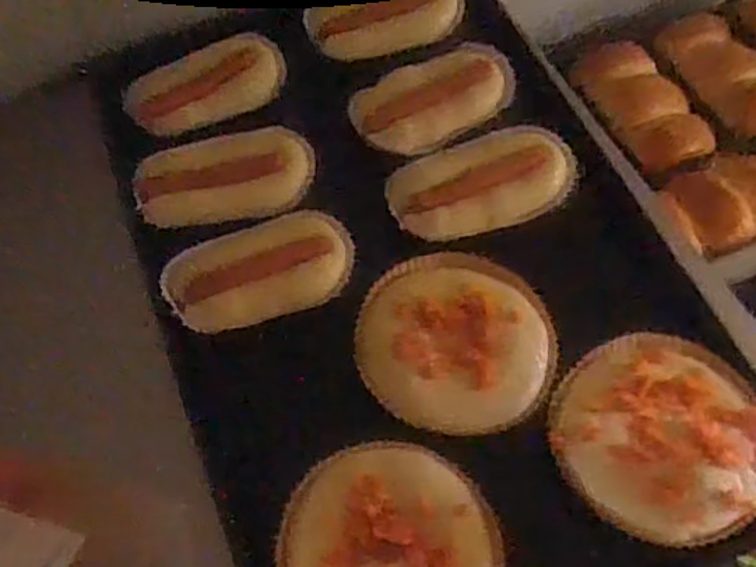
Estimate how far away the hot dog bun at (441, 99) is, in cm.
71.6
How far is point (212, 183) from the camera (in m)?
0.68
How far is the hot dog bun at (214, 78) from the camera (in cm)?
75.4
